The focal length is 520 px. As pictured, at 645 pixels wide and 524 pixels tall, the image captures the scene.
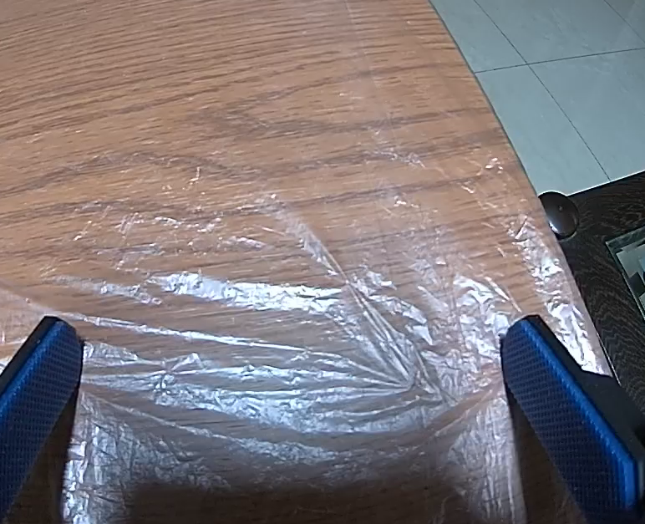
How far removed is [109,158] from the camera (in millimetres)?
131

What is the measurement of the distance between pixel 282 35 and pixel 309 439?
12.3cm

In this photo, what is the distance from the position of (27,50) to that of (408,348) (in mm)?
161

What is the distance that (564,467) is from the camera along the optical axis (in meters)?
0.080

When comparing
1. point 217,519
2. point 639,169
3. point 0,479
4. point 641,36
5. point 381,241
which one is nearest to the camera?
point 0,479

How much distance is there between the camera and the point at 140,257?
4.65 inches

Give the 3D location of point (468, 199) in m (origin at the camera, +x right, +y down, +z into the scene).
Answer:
(0.038, -0.016, 0.129)

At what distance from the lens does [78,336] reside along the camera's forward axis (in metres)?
0.105

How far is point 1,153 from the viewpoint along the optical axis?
130mm

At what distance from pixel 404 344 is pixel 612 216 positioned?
0.407 meters

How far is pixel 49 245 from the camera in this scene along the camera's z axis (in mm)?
118

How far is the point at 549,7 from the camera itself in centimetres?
139.0

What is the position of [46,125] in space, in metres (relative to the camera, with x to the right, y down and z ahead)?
(-0.084, -0.039, 0.136)

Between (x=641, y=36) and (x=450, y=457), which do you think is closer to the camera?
(x=450, y=457)

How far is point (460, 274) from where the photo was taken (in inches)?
4.71

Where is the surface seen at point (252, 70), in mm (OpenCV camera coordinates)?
(-21, -58, 148)

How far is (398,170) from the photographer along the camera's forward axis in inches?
5.23

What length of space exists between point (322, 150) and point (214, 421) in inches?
2.94

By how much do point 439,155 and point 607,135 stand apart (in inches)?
49.68

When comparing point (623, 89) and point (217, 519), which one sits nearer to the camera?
point (217, 519)

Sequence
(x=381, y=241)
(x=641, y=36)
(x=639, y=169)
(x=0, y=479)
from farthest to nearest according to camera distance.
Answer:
(x=641, y=36), (x=639, y=169), (x=381, y=241), (x=0, y=479)

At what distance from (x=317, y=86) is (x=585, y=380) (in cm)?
10.9

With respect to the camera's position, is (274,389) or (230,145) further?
(230,145)
